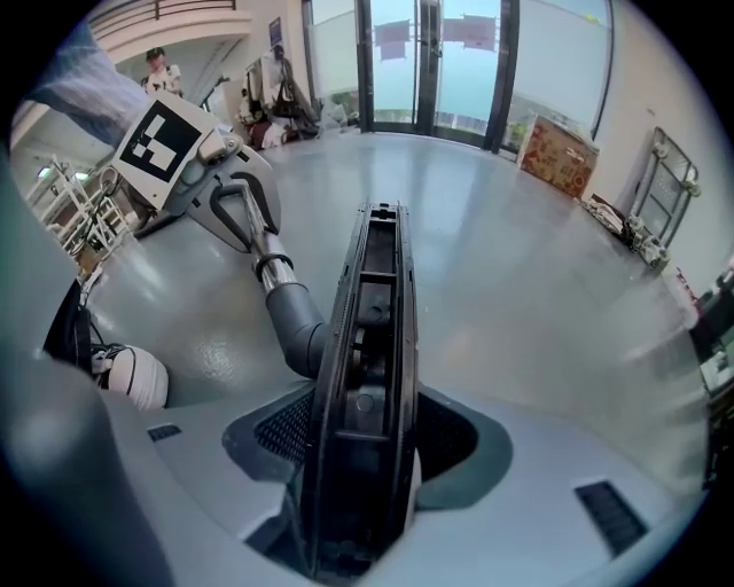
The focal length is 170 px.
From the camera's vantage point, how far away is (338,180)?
17.25 inches

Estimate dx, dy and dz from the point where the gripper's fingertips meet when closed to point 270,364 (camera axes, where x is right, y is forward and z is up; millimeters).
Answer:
(-87, 42, -12)

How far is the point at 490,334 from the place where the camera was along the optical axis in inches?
6.32

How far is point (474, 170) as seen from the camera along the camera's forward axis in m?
0.596

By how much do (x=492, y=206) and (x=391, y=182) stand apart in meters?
0.273

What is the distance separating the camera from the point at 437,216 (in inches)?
12.05

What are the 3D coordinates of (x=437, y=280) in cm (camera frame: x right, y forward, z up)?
(8.7, 20.7, 2.0)

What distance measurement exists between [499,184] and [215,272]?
901mm

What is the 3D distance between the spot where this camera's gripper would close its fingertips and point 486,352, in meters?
0.133

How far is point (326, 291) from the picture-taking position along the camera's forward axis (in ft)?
0.646

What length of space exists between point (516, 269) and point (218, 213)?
0.415m

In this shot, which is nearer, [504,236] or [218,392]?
[218,392]

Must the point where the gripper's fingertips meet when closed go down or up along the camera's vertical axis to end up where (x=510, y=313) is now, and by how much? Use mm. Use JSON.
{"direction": "up", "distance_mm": 33}

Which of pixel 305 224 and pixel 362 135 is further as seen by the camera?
pixel 362 135

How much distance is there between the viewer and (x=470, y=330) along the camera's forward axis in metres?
0.164

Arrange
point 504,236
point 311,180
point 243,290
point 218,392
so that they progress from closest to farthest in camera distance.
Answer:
point 218,392 → point 243,290 → point 504,236 → point 311,180

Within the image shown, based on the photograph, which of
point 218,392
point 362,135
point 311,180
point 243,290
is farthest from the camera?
point 362,135

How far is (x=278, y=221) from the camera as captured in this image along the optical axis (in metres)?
0.197

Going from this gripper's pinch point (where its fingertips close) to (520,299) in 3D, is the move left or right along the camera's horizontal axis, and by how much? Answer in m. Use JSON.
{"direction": "right", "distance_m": 0.208}

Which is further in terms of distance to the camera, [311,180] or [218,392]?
[311,180]

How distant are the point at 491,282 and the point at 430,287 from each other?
0.297 feet

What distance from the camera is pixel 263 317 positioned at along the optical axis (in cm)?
17.9

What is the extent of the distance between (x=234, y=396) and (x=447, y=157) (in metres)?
1.168

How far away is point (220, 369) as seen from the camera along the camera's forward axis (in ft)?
0.465

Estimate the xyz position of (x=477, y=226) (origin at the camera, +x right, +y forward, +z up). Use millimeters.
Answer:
(213, 288, 136)

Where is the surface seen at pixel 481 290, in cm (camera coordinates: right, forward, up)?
(14.3, 19.6, 0.8)

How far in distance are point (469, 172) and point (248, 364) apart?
88.4 centimetres
